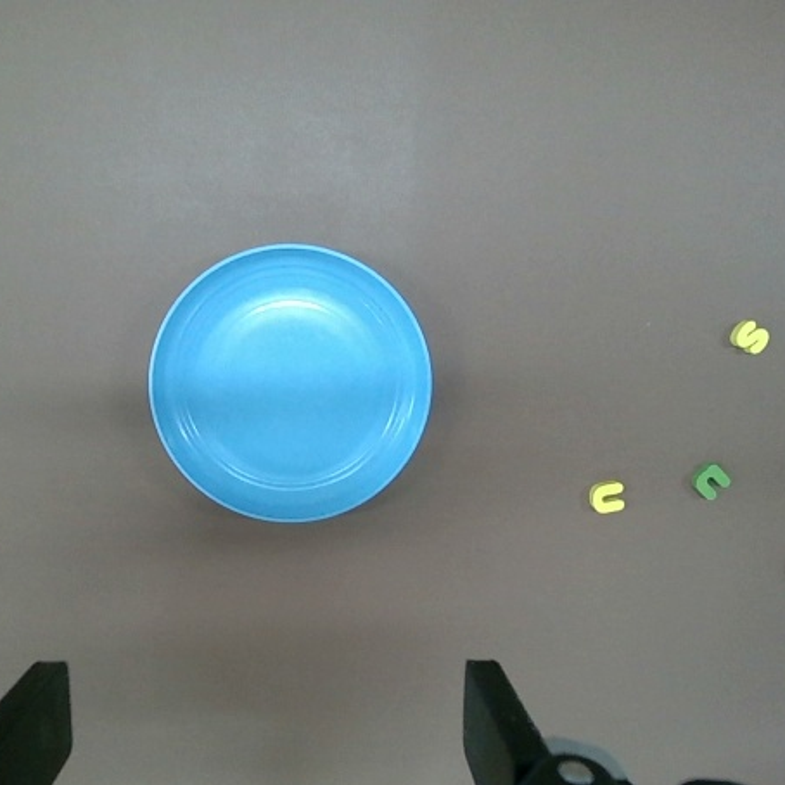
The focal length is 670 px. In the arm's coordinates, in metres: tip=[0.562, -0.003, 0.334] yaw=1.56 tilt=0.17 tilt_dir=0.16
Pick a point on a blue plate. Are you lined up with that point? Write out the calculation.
Blue plate: at (293, 376)
Where the gripper would land: (283, 392)
Error right in the picture ≈ 0.007 m
Error up in the picture ≈ 0.012 m
Picture right, in the arm's axes = (cos(yaw), sin(yaw)) = (cos(1.56), sin(1.56)) = (0.011, 1.000)
Picture up, in the arm's axes = (-sin(yaw), cos(yaw)) = (-1.000, 0.011)
Move = error right × picture right + error up × picture up = 0.007 × (0.011, 1.000) + 0.012 × (-1.000, 0.011) = (-0.012, 0.007) m
Goal = tip + move = (0.562, -0.003) + (-0.012, 0.007) = (0.550, 0.004) m
Distance to move = √((-0.012)² + 0.007²) = 0.014 m
Lined up (within 0.02 m)? 0.014 < 0.02, so yes
